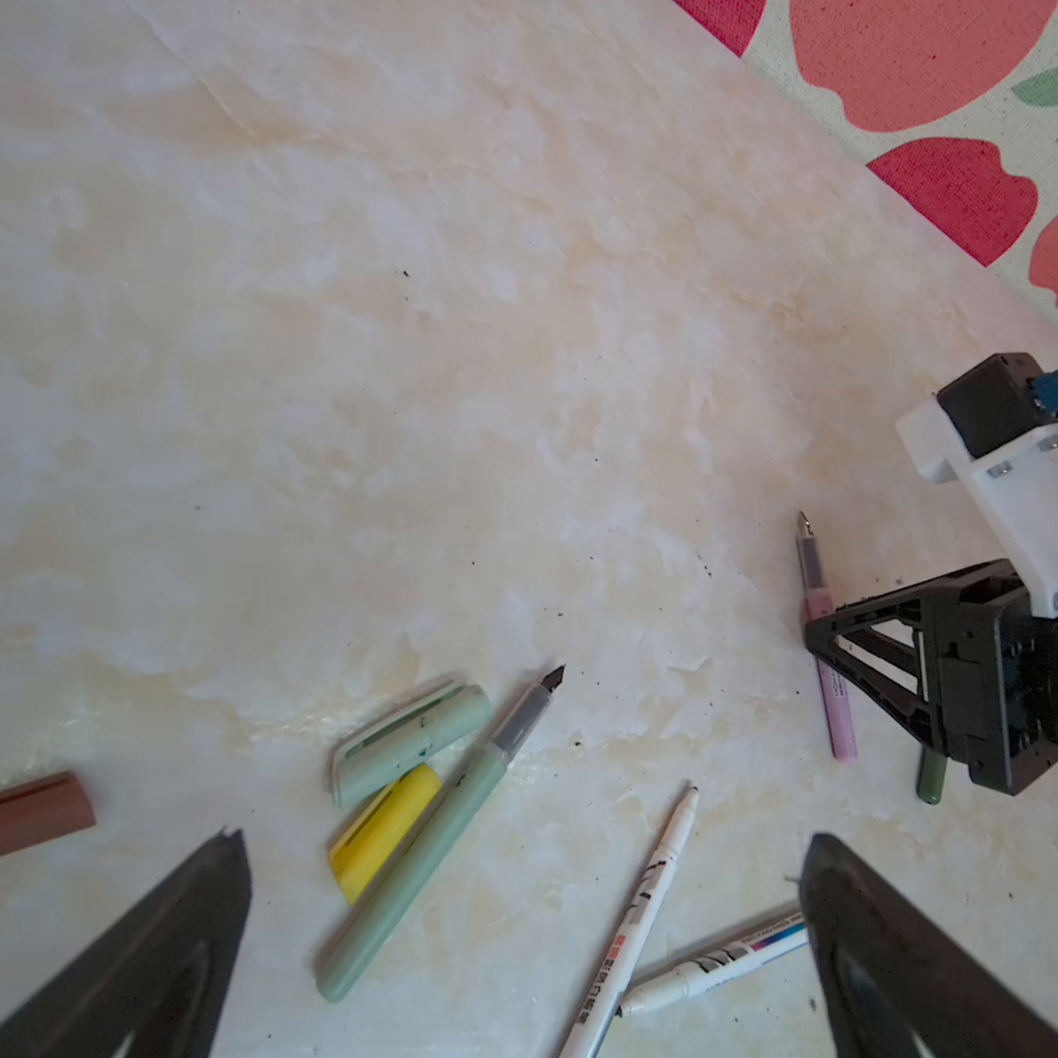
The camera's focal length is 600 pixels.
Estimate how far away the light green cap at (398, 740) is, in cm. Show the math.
Real size ~ 5.7 cm
Edges: (329, 782), (483, 690)
Size in pixels = sqrt((483 - 329)**2 + (782 - 690)**2) = 179 px
Depth = focal length * real size / size in pixels = 600 * 5.7 / 179 = 19.1 cm
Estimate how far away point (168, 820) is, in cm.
17.1
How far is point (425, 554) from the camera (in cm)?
22.6
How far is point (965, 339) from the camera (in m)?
0.49
